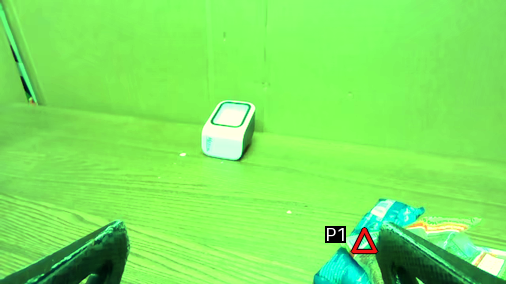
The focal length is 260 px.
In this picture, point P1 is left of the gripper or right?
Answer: right
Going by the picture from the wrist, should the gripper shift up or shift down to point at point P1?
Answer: down
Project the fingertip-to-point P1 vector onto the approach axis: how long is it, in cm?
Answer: 13.5
